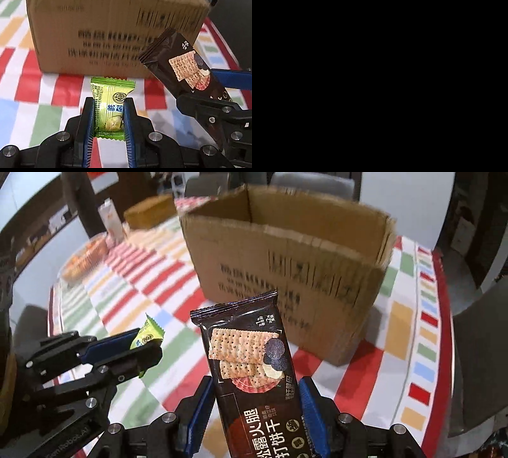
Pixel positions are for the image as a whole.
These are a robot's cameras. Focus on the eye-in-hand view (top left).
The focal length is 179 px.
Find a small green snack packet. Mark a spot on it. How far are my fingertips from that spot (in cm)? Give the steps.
Where the fingertips would meet: pixel (108, 104), depth ≈ 13.1 cm
Small green snack packet: pixel (111, 107), depth ≈ 11.3 cm
Forward = object depth - fingertip depth = 11.3 - 13.1 = -1.8 cm
Right of the fingertips ≈ 0.2 cm
Down from the fingertips ≈ -0.3 cm
Total distance = sqrt(forward^2 + right^2 + down^2) = sqrt((-1.8)^2 + 0.2^2 + (-0.3)^2) = 1.8 cm
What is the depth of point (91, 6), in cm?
19.7
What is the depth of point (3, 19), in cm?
39.3
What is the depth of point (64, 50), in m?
0.25
